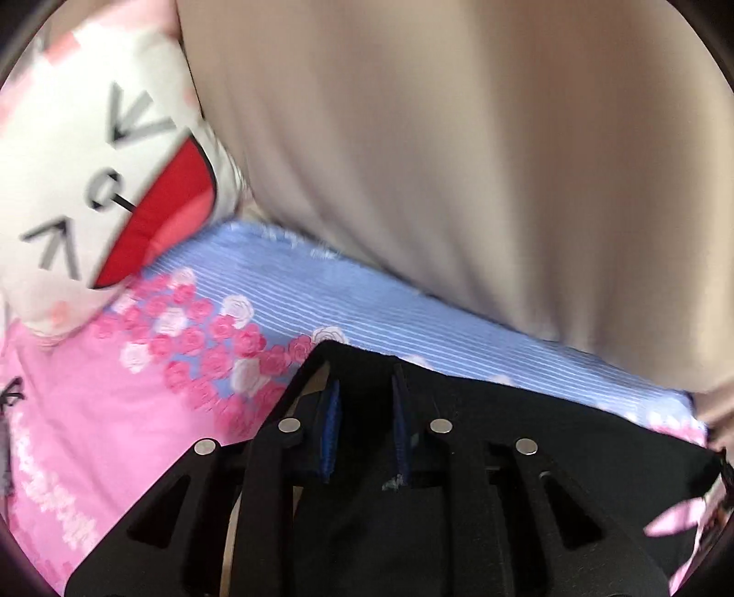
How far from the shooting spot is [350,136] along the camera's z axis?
227mm

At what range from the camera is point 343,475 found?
132mm

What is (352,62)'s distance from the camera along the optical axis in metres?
0.17

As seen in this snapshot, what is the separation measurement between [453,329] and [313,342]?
6.16 inches

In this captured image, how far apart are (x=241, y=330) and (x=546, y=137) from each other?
0.31 meters

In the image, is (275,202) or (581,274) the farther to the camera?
(275,202)

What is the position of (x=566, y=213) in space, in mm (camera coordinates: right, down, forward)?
(172, -73, 190)

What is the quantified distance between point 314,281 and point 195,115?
238 mm

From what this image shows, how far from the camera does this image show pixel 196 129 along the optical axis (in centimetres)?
22.2

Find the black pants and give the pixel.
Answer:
(528, 441)

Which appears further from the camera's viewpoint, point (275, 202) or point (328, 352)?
point (275, 202)

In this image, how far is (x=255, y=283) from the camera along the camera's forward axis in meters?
0.30

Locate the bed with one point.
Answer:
(115, 413)

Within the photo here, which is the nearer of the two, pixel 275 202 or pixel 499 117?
pixel 499 117

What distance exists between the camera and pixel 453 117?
17.8cm

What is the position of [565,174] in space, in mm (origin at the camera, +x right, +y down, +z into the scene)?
(156, -96, 163)

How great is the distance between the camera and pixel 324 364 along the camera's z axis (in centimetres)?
16.2

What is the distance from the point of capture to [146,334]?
0.735 feet

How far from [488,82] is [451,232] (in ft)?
0.51
